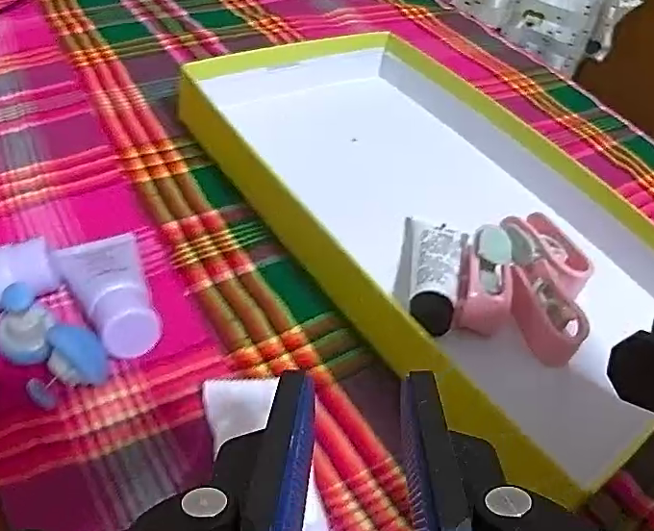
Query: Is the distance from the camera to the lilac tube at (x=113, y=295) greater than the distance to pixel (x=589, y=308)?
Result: nope
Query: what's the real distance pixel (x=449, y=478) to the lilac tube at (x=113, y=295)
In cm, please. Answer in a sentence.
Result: The vector from pixel (x=449, y=478) to the lilac tube at (x=113, y=295) has a length of 15.3 cm.
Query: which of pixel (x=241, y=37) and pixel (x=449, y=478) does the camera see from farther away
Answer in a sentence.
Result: In this photo, of pixel (x=241, y=37) and pixel (x=449, y=478), the more distant one is pixel (x=241, y=37).
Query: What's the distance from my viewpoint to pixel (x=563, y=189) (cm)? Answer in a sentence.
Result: Looking through the camera, pixel (x=563, y=189) is about 30.5 cm away.
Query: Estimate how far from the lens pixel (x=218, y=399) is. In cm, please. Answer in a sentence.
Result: Pixel (x=218, y=399) sits 20.2 cm from the camera.
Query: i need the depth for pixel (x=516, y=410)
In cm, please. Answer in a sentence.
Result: The camera is separated from pixel (x=516, y=410) by 22.0 cm.
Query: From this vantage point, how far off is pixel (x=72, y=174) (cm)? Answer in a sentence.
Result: The picture puts pixel (x=72, y=174) at a depth of 28.0 cm.
